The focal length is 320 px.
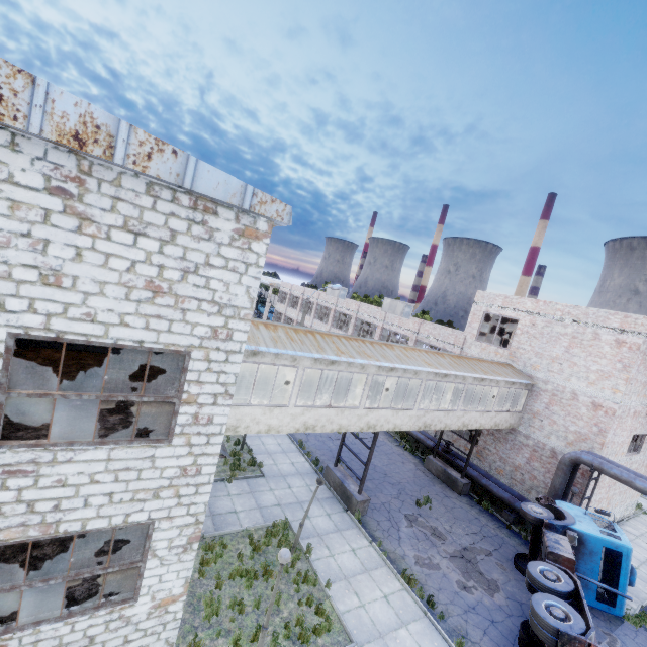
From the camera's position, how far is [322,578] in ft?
37.4

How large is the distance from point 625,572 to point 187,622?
1578 centimetres

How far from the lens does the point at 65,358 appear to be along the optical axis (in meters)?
12.6

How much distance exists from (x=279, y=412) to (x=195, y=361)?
201 inches

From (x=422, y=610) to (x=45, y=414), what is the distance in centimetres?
1341

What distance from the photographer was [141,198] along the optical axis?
5.80 meters

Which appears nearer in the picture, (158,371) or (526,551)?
(158,371)

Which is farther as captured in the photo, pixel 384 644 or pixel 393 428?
pixel 393 428

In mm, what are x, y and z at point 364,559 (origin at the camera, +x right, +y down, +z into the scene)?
(1610, 9281, 12719)

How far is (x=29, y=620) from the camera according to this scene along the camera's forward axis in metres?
6.60

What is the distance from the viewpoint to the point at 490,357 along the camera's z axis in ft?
73.0

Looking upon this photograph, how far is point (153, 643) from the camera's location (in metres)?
7.94

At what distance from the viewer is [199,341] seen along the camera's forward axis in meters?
6.86

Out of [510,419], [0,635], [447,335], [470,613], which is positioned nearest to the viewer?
[0,635]

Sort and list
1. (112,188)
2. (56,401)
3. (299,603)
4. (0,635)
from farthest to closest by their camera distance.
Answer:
(299,603) > (56,401) > (0,635) > (112,188)

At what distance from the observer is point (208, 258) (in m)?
6.58

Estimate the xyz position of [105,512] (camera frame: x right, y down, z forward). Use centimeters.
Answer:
(-452, 391, 671)

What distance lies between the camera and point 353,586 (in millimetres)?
11406

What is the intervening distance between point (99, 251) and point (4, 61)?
268 centimetres

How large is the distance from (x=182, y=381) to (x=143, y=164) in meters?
4.19

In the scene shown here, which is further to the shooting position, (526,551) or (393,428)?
(526,551)

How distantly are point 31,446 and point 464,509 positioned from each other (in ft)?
64.3

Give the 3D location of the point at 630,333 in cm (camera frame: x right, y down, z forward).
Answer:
(1555, 49, 1639)
